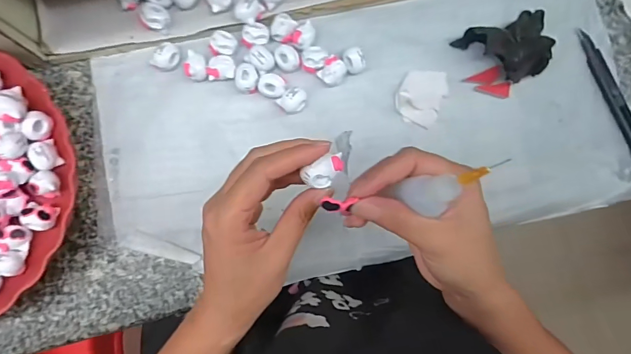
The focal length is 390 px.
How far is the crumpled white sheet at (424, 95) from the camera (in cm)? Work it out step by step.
Edges: (424, 70), (424, 128)
Real size ≈ 5.6 cm
Size in the image = 128 - 70 = 58 px
Depth = focal length × real size / size in the image = 390 × 5.6 / 58 = 37.7 cm
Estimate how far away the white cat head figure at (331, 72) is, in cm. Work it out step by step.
Edges: (341, 59), (324, 83)
Real size ≈ 2.7 cm
Size in the image = √((341 - 324)² + (83 - 59)²) = 29 px
Depth = focal length × real size / size in the image = 390 × 2.7 / 29 = 36.3 cm
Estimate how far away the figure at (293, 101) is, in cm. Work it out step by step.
Edges: (282, 109), (305, 91)
Real size ≈ 2.7 cm
Size in the image = √((305 - 282)² + (109 - 91)²) = 29 px
Depth = focal length × real size / size in the image = 390 × 2.7 / 29 = 36.3 cm
